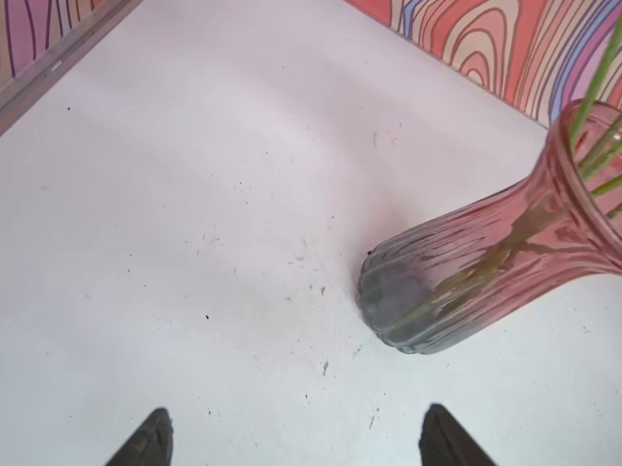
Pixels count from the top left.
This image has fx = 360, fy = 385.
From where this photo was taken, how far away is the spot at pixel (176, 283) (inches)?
11.7 in
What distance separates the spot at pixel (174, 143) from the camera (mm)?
346 mm
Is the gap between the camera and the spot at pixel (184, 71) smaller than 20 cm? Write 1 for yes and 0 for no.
0
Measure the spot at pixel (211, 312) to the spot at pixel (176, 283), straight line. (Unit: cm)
3.7 cm
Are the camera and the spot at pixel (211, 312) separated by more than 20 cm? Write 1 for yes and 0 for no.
1
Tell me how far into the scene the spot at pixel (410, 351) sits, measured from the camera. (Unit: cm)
32.5 cm
